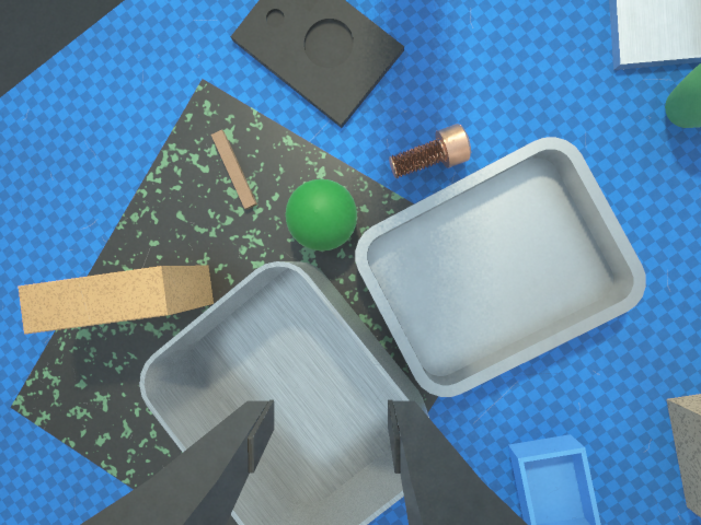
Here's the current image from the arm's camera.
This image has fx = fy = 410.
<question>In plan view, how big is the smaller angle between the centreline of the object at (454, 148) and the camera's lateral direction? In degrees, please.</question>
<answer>19</answer>
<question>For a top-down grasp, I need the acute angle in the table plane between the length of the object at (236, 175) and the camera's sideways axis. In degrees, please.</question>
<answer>65</answer>
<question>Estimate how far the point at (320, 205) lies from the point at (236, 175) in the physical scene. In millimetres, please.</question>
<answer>100</answer>
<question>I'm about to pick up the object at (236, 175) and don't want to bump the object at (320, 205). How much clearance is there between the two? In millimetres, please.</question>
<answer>37</answer>
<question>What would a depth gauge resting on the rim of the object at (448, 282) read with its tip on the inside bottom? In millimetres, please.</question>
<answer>25</answer>
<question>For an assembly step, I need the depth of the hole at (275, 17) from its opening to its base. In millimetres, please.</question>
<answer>3</answer>
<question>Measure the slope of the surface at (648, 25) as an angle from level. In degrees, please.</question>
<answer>0</answer>
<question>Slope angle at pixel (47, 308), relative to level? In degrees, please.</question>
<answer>0</answer>
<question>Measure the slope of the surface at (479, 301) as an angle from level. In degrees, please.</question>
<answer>0</answer>
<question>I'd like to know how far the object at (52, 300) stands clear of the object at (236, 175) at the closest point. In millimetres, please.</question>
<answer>59</answer>
